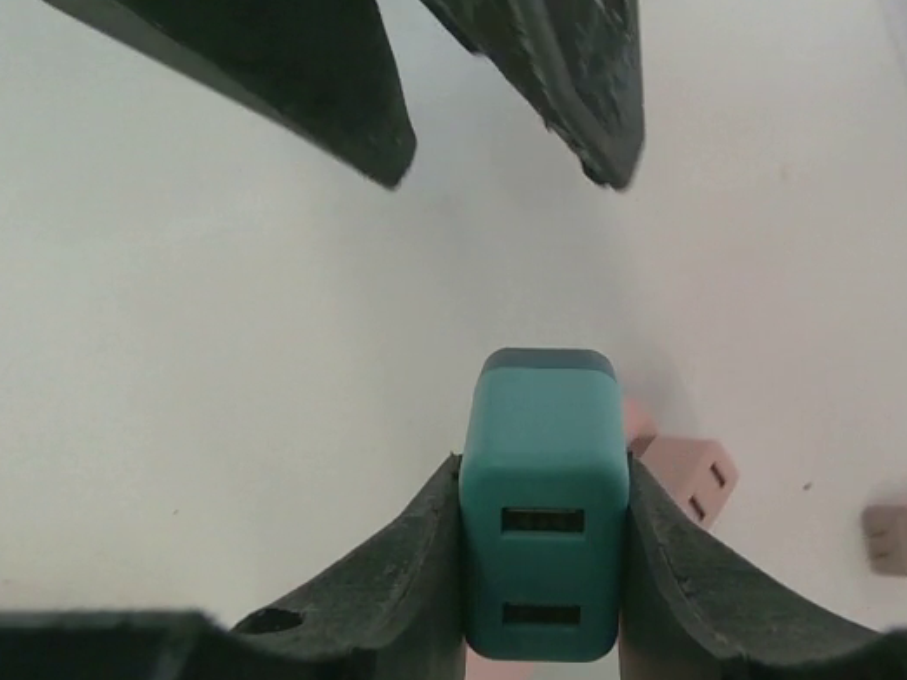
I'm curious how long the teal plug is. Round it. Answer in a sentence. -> I'd say 6cm.
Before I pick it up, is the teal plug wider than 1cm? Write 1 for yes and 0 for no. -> 1
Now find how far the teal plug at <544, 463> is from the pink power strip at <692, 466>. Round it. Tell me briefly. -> Around 20cm, point to point.
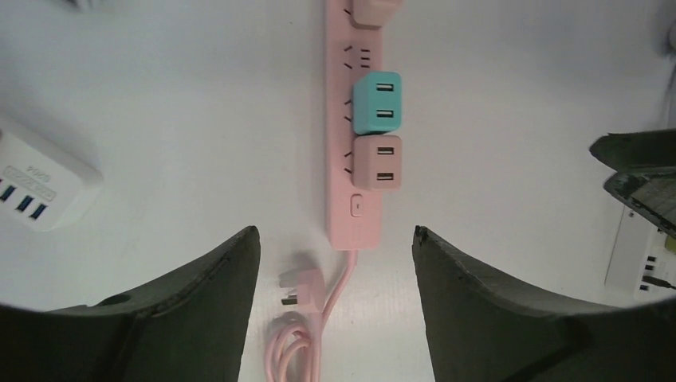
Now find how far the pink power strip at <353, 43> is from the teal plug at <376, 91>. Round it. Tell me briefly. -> Around 6cm, point to point.
